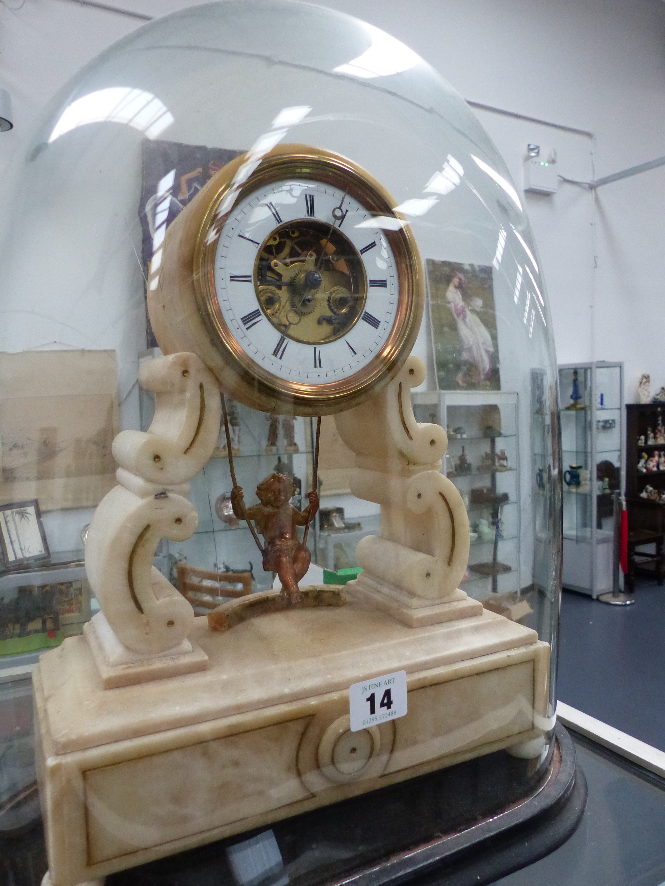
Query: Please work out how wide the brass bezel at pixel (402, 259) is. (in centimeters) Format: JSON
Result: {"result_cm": 13.2}
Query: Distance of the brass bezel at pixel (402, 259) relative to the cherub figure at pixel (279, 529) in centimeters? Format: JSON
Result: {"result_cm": 15.3}
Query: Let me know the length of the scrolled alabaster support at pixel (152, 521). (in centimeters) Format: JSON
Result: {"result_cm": 15.7}
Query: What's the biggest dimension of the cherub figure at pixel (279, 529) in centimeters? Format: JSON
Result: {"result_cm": 6.6}
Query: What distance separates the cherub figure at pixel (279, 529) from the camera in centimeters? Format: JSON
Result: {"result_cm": 48.5}
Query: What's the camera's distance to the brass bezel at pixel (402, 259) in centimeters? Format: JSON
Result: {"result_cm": 47.6}
